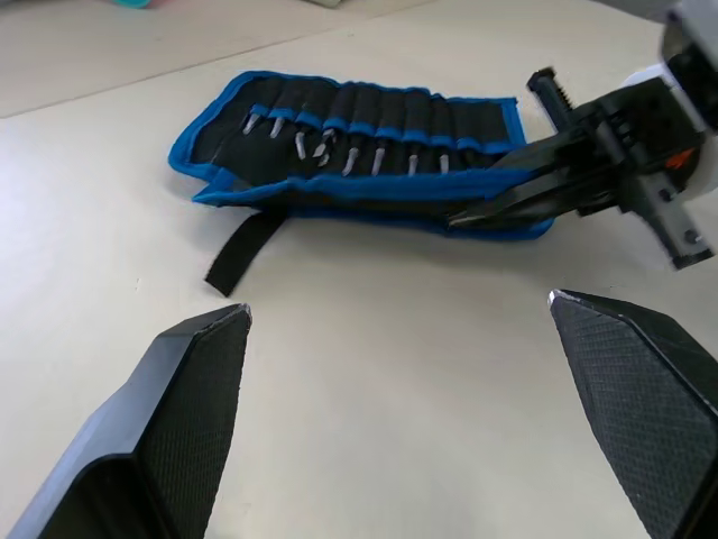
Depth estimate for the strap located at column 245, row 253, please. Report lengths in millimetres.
205 millimetres
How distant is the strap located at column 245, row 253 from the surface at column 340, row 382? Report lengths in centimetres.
8 centimetres
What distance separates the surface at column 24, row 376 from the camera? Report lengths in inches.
6 inches
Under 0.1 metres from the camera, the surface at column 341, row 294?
no
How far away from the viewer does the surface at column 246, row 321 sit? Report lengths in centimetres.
10 centimetres
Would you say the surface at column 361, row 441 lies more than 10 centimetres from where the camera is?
yes
